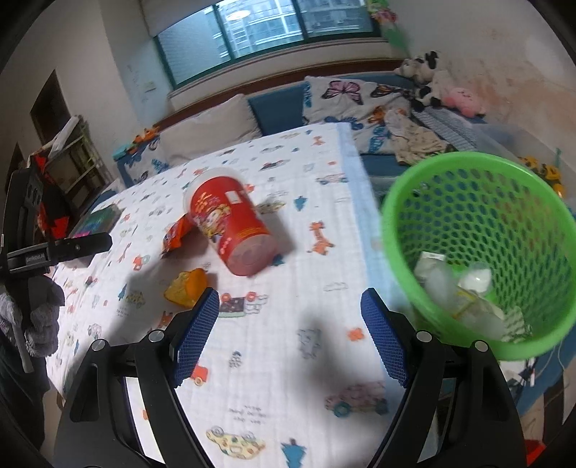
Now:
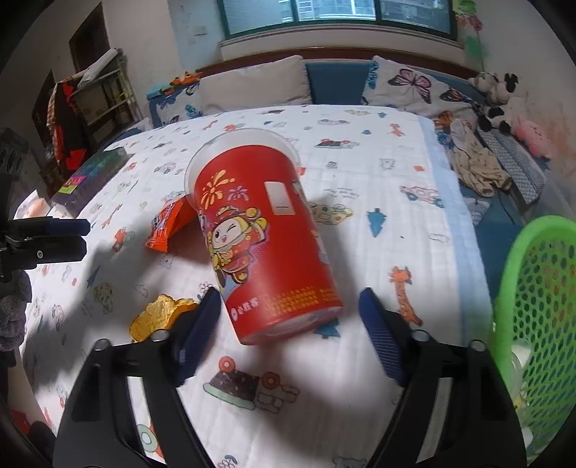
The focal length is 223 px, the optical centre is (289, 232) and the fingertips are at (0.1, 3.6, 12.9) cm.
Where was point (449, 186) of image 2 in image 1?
[354, 167]
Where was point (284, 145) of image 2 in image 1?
[233, 174]
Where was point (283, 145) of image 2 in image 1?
[233, 174]
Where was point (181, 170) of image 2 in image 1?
[171, 209]
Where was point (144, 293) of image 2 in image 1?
[167, 283]
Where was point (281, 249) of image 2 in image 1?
[237, 216]
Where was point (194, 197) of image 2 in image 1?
[191, 212]
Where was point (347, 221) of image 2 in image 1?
[282, 208]
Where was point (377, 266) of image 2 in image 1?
[301, 225]
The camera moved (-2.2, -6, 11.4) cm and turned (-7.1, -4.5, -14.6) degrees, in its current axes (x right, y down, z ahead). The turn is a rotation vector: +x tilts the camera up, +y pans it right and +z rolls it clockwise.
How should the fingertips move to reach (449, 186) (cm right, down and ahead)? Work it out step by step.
Match in image 1: (354, 167)
Lens distortion: too large to triangulate
Depth by eye ~ 19.7 cm
Right of the camera ~ 17.8 cm
Down from the camera ~ -5.2 cm
From the fingertips = (right, down, depth) - fingertips = (17.8, -5.2, 19.7) - (0.1, 3.6, 12.9) = (17.7, -8.8, 6.8) cm
Between the fingers? no
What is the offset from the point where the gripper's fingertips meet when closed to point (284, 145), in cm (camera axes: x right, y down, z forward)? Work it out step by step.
Match in image 1: (233, 174)
Lens distortion: too large to triangulate
Depth by eye ~ 14.4 cm
Right of the camera ~ -0.4 cm
Down from the camera ~ -5.9 cm
From the fingertips = (right, down, depth) - fingertips = (-0.4, -5.9, 14.4) - (0.1, 3.6, 12.9) = (-0.5, -9.5, 1.5) cm
Between the fingers? no
